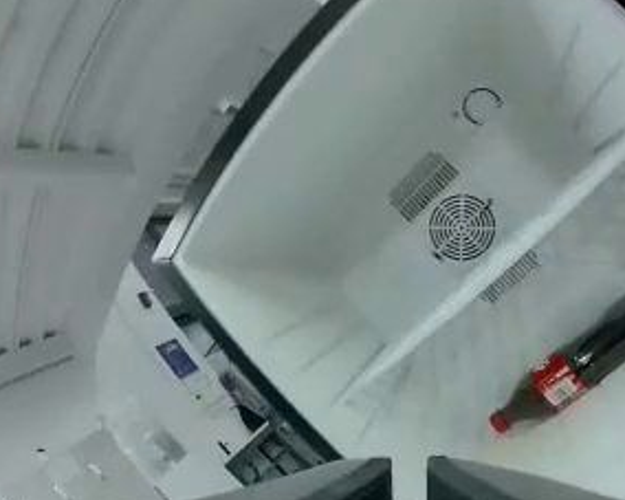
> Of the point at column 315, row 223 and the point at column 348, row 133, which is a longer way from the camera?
The point at column 315, row 223.
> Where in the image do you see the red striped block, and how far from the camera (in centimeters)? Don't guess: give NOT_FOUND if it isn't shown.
NOT_FOUND
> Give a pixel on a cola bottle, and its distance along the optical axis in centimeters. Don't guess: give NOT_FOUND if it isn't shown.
column 579, row 364, 26.9 centimeters
